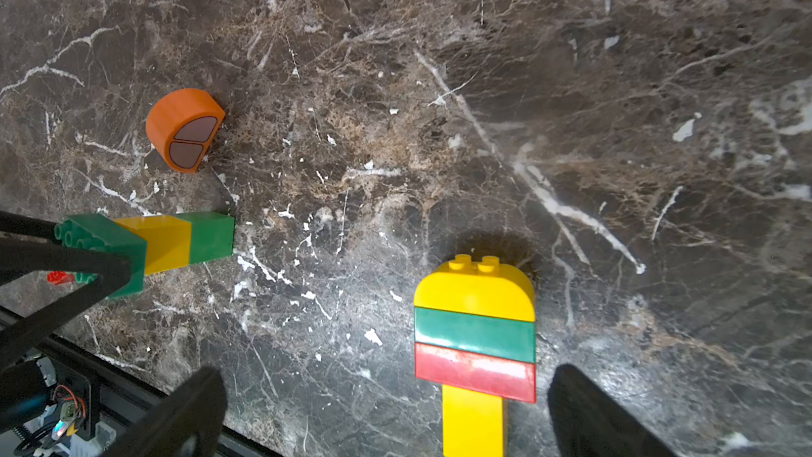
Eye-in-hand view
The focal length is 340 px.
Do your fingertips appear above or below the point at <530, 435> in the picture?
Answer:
above
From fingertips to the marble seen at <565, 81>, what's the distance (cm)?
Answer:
approximately 17.1 centimetres
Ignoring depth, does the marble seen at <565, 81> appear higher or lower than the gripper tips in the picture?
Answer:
higher
